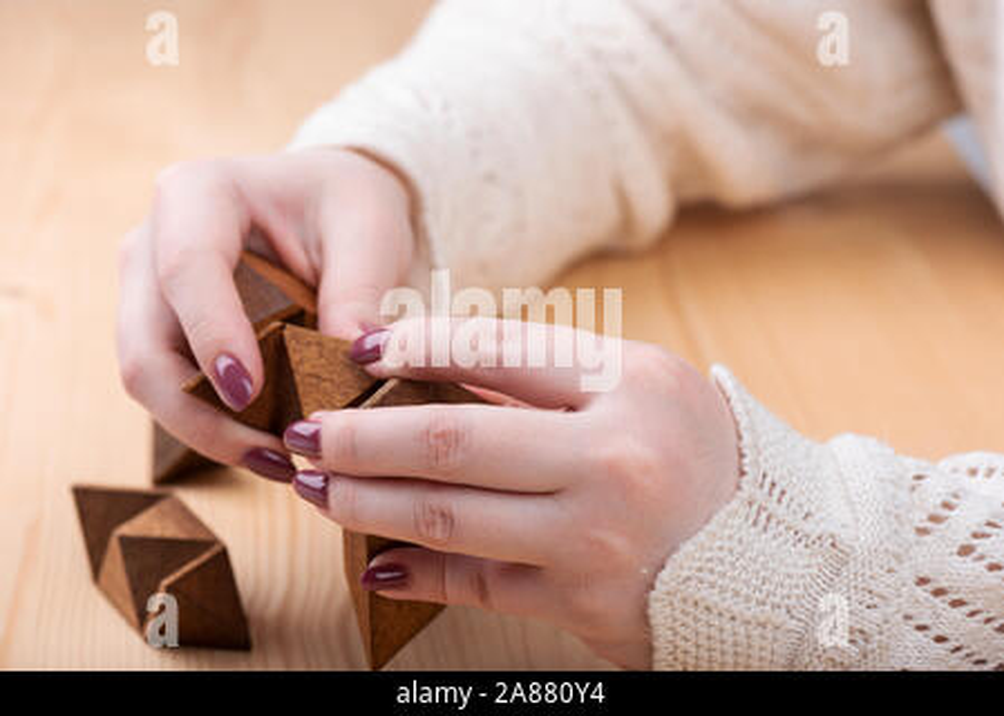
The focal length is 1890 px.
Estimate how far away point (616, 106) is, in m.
0.856
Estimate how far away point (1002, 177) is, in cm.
85.8
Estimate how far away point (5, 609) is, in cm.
67.0
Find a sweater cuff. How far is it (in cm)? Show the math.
Position in the image: (756, 556)
Edges: (718, 667), (799, 435)
Apparent span = √((799 - 718)² + (667 - 435)²) = 246 px
Real span ≈ 8.0 cm
Depth = focal length × real span / apparent span = 1890 × 8.0 / 246 = 61.5 cm
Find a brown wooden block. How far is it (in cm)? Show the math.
Position in the image: (365, 547)
Edges: (372, 667), (414, 381)
Apparent span = √((414 - 372)² + (667 - 381)²) = 289 px
Real span ≈ 9.6 cm
Depth = focal length × real span / apparent span = 1890 × 9.6 / 289 = 62.8 cm
